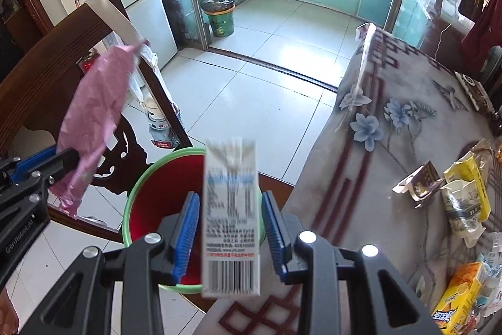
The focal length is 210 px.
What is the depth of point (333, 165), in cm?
25.5
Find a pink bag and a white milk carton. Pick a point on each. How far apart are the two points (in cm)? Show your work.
Pink bag: pixel (97, 106), depth ≈ 14.5 cm
White milk carton: pixel (232, 238), depth ≈ 8.9 cm
Difference in the image plane ≈ 12.9 cm
Depth difference = 14.5 - 8.9 = 5.6 cm
Distance = √(difference in the image plane² + depth difference²) = √(12.9² + 5.6²) = 14.1 cm
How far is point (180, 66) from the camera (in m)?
1.56
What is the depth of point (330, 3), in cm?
184.6
